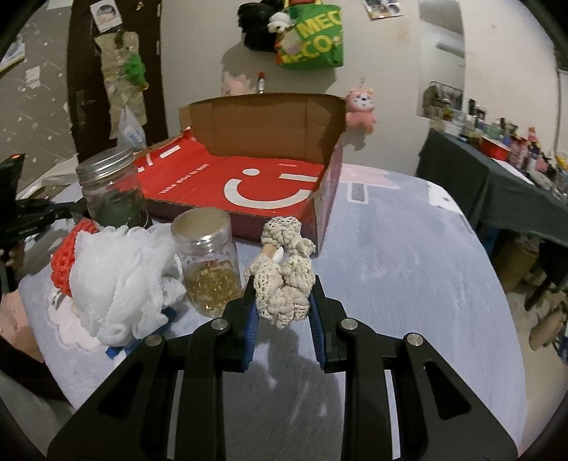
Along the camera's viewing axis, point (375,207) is 28.8 cm out.
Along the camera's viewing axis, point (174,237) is 12.2 cm out.
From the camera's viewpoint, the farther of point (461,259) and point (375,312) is point (461,259).
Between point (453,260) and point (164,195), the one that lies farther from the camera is point (164,195).
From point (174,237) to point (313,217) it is 11.0 cm.
